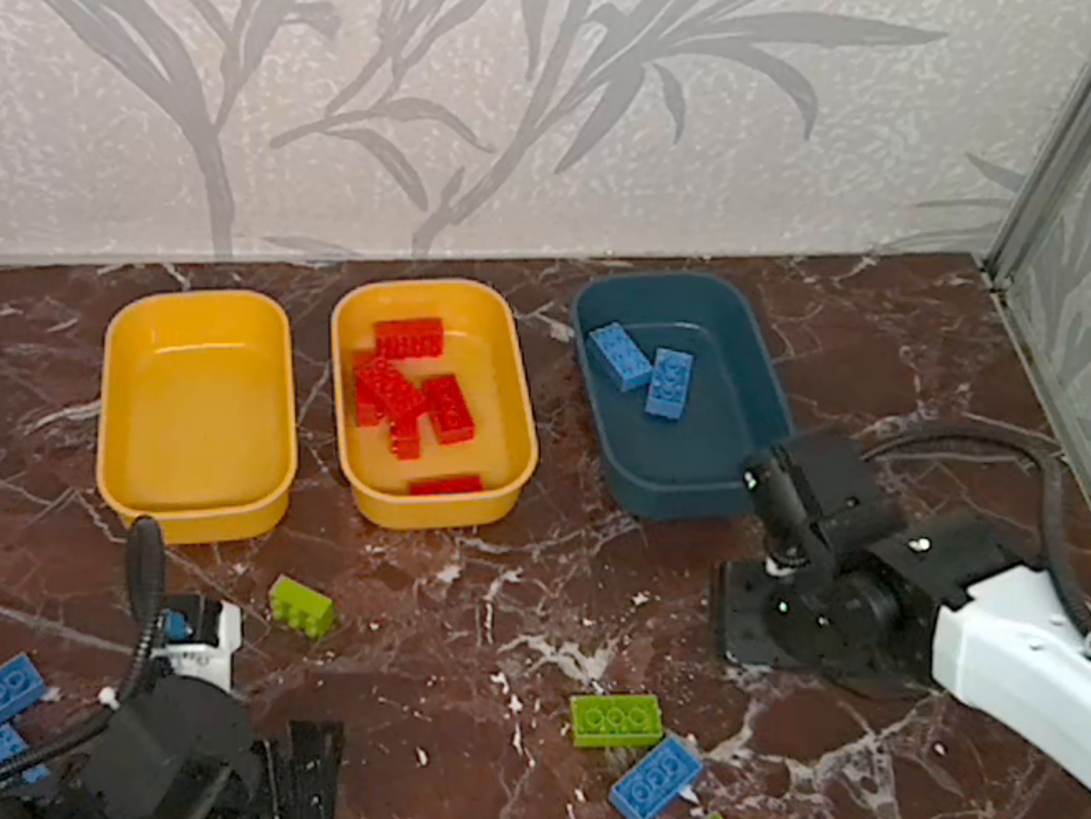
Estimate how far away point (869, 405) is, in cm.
112.6
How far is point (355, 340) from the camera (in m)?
1.141
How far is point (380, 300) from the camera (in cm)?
112.8
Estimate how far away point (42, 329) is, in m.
1.188
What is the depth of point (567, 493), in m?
1.059
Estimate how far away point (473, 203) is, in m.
1.216
